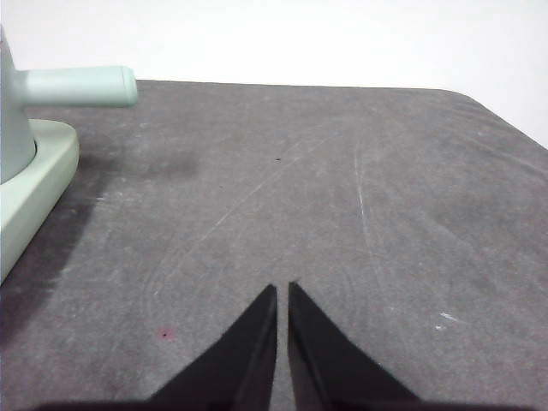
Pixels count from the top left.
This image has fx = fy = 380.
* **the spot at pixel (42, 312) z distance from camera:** 0.250m
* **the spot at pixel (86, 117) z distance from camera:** 0.511m
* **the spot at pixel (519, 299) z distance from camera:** 0.289m
